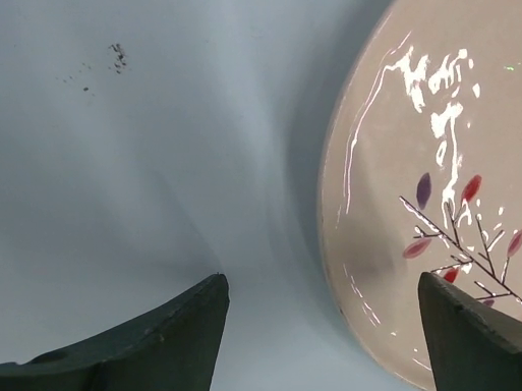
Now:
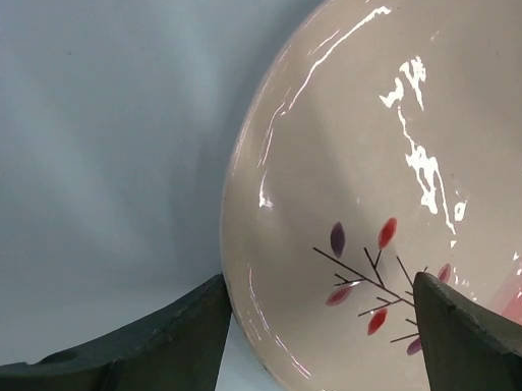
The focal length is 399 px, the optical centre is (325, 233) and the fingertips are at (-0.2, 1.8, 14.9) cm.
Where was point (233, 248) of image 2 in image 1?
[327, 187]
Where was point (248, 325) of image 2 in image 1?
[331, 265]
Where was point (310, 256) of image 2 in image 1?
[396, 204]
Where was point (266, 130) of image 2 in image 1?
[377, 68]
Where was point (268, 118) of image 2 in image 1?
[381, 55]
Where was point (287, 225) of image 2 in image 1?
[378, 170]
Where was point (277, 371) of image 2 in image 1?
[350, 316]
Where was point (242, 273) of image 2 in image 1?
[333, 211]
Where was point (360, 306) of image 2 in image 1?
[434, 262]
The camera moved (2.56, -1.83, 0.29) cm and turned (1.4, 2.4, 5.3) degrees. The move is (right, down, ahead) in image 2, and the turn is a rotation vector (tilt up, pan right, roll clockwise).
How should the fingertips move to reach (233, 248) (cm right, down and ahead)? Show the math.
In image 1: (327, 187)
Lens distortion: small
With the camera's turn undone = (327, 187) rotated by (-1.4, -2.4, -5.3) degrees = (307, 198)
Disparity in x = 307 - 233 = 74 px
Pixels from centre = 307 - 325 = -18 px
Depth = (focal length × move right - pixels from centre × move ahead) / disparity = (399 × 2.56 - (-18) × 0.29) / 74 = (1021.44 - (-5.22)) / 74 = 1026.66 / 74 = 13.9 cm
Right of the camera = (x - centre x) × depth / focal length = (233 - 325) × 13.9 / 399 = -3.2 cm
Down from the camera = (y - centre y) × depth / focal length = (248 - 233) × 13.9 / 399 = 0.5 cm
From the fingertips = (right, down, depth) - fingertips = (-3.2, 0.5, 13.9) - (-0.2, 1.8, 14.9) = (-3.0, -1.3, -1.0) cm
Would the fingertips close on that exact spot? maybe
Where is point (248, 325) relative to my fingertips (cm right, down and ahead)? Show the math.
In image 1: (331, 265)
Lens distortion: small
With the camera's turn undone = (331, 265) rotated by (-1.4, -2.4, -5.3) degrees = (318, 275)
Disparity in x = 318 - 248 = 70 px
Pixels from centre = 318 - 325 = -7 px
Depth = (focal length × move right - pixels from centre × move ahead) / disparity = (399 × 2.56 - (-7) × 0.29) / 70 = (1021.44 - (-2.03)) / 70 = 1023.47 / 70 = 14.6 cm
Right of the camera = (x - centre x) × depth / focal length = (248 - 325) × 14.6 / 399 = -2.8 cm
Down from the camera = (y - centre y) × depth / focal length = (325 - 233) × 14.6 / 399 = 3.4 cm
From the fingertips = (right, down, depth) - fingertips = (-2.8, 3.4, 14.6) - (-0.2, 1.8, 14.9) = (-2.6, 1.6, -0.3) cm
Would the fingertips close on that exact spot? maybe
